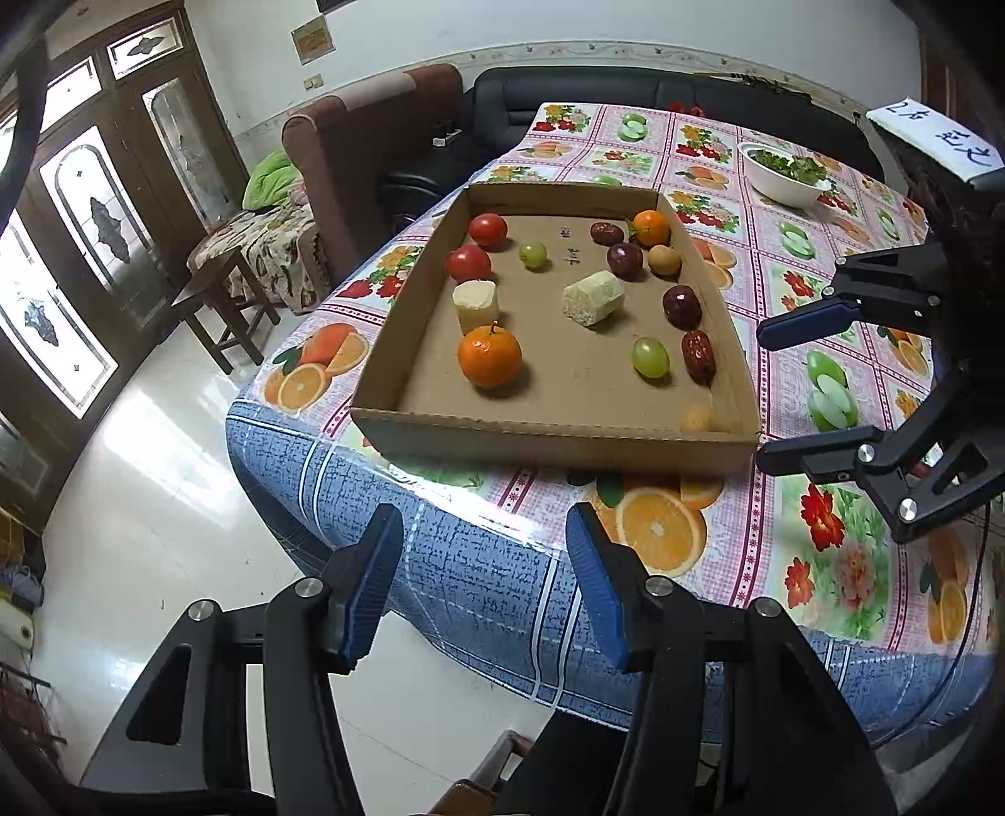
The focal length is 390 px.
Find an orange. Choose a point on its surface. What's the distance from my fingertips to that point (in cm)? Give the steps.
Where the fingertips would meet: pixel (483, 512), depth ≈ 13.1 cm
Orange: pixel (490, 355), depth ≈ 20.7 cm
Forward = object depth - fingertip depth = 20.7 - 13.1 = 7.6 cm
Right of the fingertips ≈ 0.4 cm
Down from the fingertips ≈ -6.5 cm
Distance = √(forward² + right² + down²) = √(7.6² + 0.4² + (-6.5)²) = 10.0 cm
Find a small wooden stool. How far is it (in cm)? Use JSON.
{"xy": [207, 287], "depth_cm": 126.2}
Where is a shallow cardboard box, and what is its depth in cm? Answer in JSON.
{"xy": [577, 406], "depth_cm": 21.2}
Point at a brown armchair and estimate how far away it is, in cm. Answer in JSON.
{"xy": [364, 128], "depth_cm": 109.3}
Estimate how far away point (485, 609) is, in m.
0.167
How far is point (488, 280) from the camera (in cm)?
29.8
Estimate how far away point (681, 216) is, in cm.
34.8
